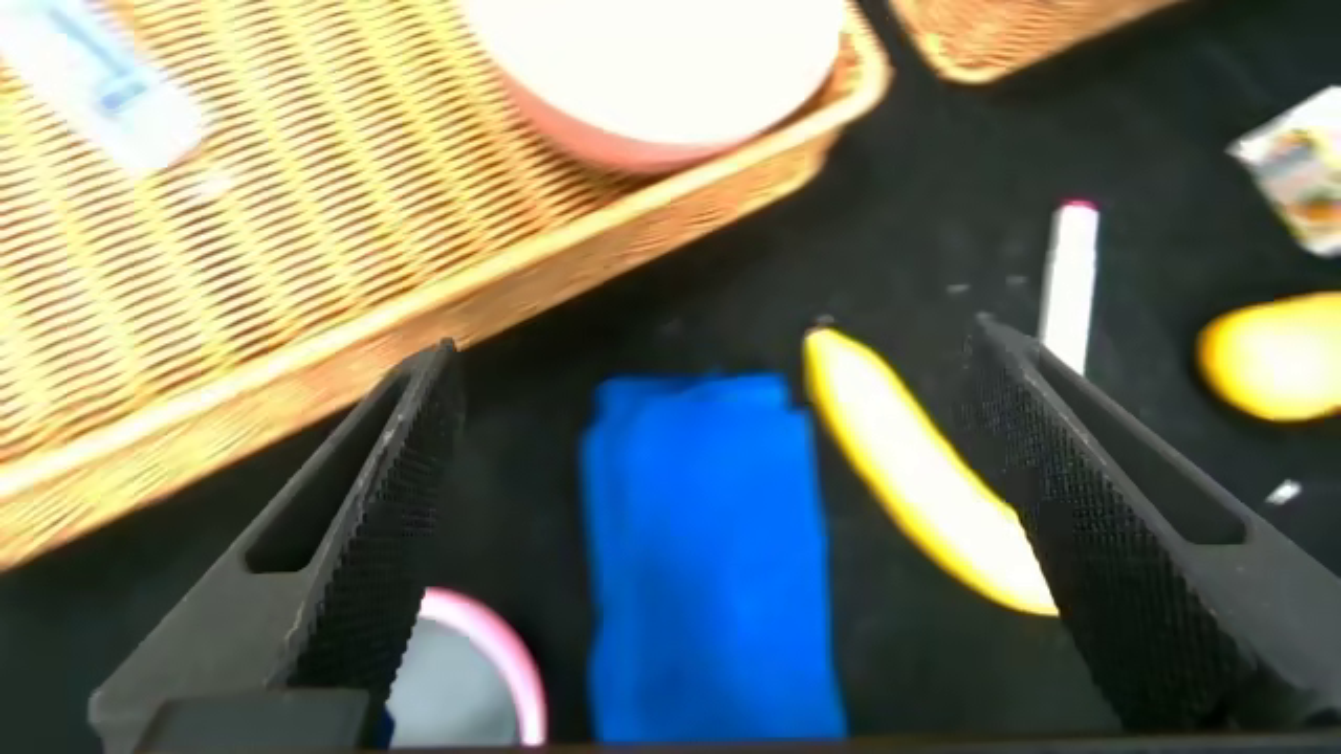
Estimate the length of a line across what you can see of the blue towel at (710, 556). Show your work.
True size ≈ 9.4 cm
Opposite edges: (592, 562), (827, 552)
Size in the image = √((827 − 592)² + (562 − 552)²) = 235 px
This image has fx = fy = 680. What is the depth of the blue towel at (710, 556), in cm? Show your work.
Distance = focal length × true size / size in the image = 680 × 9.4 / 235 = 27.2 cm
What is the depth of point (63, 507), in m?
0.226
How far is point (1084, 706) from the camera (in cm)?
29.9
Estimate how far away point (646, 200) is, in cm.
24.6
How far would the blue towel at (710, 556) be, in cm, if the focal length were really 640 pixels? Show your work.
Distance = focal length × true size / size in the image = 640 × 9.4 / 235 = 25.6 cm
